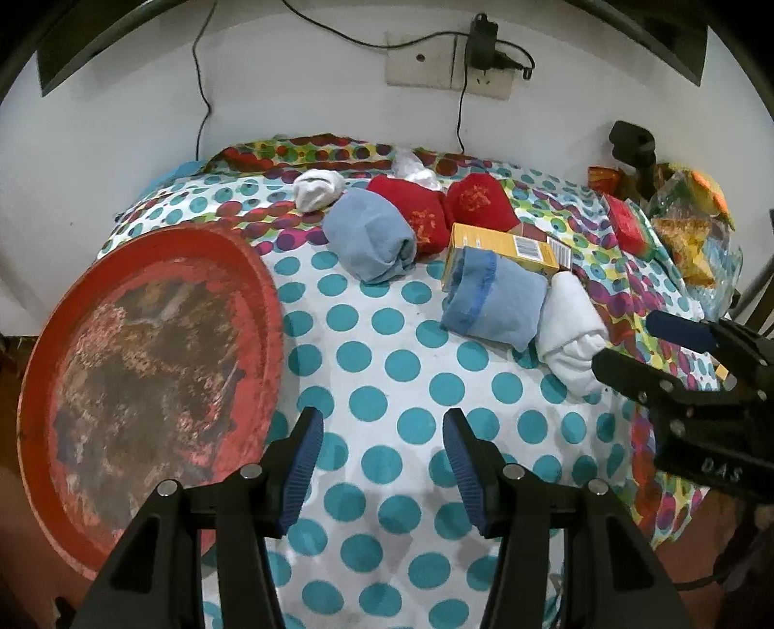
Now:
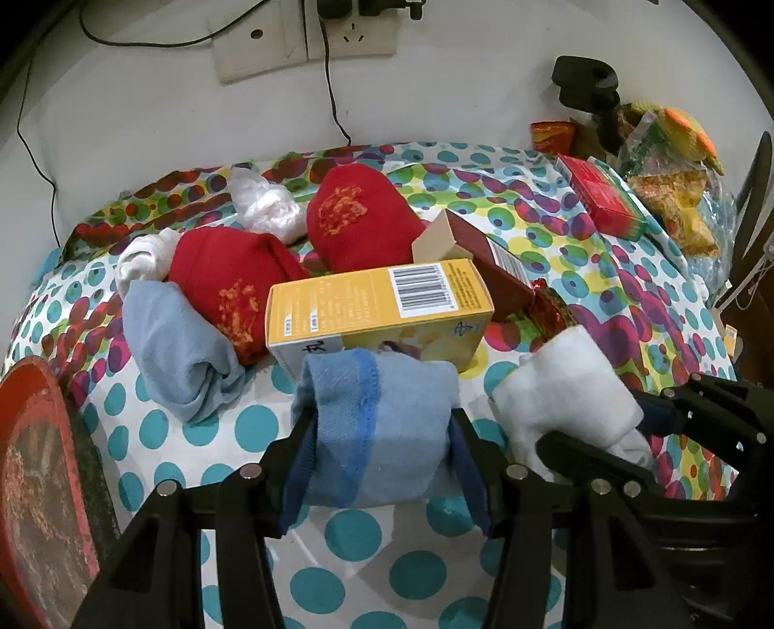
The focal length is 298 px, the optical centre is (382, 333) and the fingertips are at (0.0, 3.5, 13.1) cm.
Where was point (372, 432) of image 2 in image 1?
[486, 297]
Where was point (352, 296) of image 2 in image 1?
[495, 239]
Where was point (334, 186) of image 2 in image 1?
[473, 183]
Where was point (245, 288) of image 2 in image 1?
[430, 214]
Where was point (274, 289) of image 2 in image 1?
[455, 223]
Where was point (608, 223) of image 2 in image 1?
[628, 244]
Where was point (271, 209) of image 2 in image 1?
[425, 181]
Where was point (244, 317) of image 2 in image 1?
[426, 229]
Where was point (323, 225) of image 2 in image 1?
[463, 204]
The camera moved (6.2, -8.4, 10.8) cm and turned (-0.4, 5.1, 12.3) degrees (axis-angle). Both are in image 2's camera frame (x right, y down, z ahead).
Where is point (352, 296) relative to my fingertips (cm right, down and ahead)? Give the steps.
Same point in image 1: (495, 239)
Lens distortion: too large to triangulate
Estimated depth ~ 11.1 cm
Right of the camera = (x - centre x) * depth / focal length = (352 - 382) * 11.1 / 298 = -1.1 cm
Down from the camera = (y - centre y) * depth / focal length = (296 - 333) * 11.1 / 298 = -1.4 cm
Offset = (right, down, depth) - fingertips = (-1.1, -1.4, 11.1) - (0.0, 3.5, 13.1) = (-1.1, -4.9, -2.0) cm
Would closing now pinch that exact spot? no
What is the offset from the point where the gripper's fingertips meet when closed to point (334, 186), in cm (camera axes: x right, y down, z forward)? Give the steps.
Same point in image 1: (473, 183)
Lens distortion: too large to triangulate
Estimated depth ~ 14.5 cm
Right of the camera ~ -2.6 cm
Down from the camera ~ -7.9 cm
Offset = (right, down, depth) - fingertips = (-2.6, -7.9, 14.5) - (0.0, 3.5, 13.1) = (-2.6, -11.4, 1.4) cm
Would closing now pinch that exact spot? no
